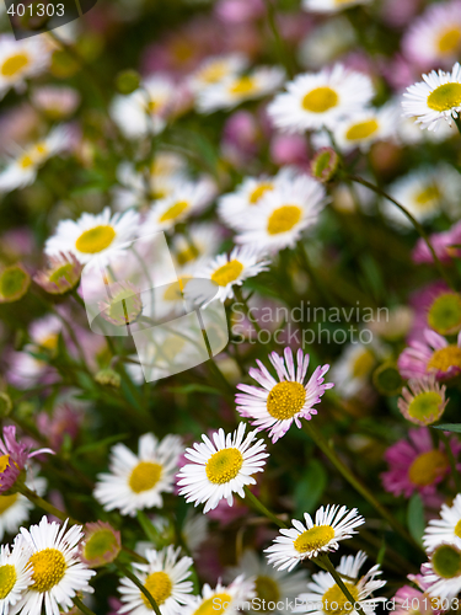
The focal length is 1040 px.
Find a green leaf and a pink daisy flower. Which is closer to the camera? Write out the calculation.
Green leaf: pixel (310, 487), depth ≈ 22.9 cm
Pink daisy flower: pixel (282, 394), depth ≈ 19.5 cm
Comparison: 19.5 < 22.9
Answer: pink daisy flower
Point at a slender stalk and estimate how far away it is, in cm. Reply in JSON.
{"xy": [357, 482], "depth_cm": 20.9}
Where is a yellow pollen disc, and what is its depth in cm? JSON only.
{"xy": [47, 568], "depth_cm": 19.0}
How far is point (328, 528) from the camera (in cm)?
18.1
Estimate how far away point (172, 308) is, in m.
0.235
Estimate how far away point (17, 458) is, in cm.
20.5
